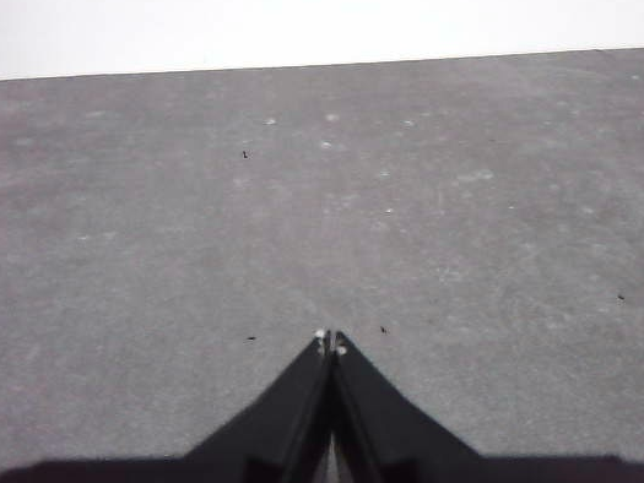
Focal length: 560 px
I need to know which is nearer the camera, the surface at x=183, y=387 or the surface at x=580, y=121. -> Pretty sure it's the surface at x=183, y=387.
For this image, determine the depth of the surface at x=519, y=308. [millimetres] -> Around 324mm.
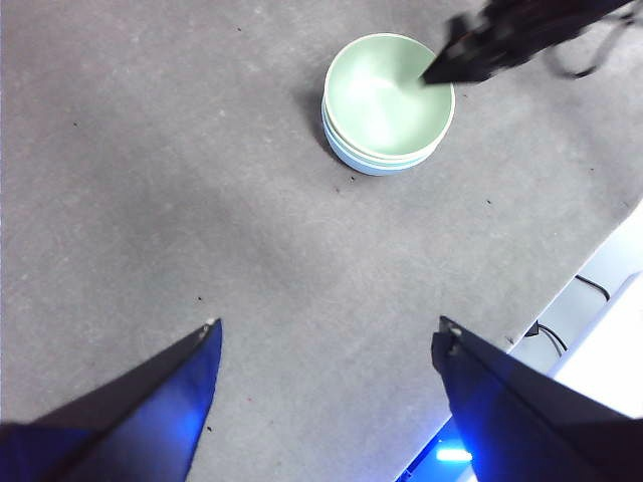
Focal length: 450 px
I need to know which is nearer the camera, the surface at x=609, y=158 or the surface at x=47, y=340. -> Pretty sure it's the surface at x=47, y=340.
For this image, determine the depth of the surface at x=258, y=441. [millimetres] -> Around 54mm.
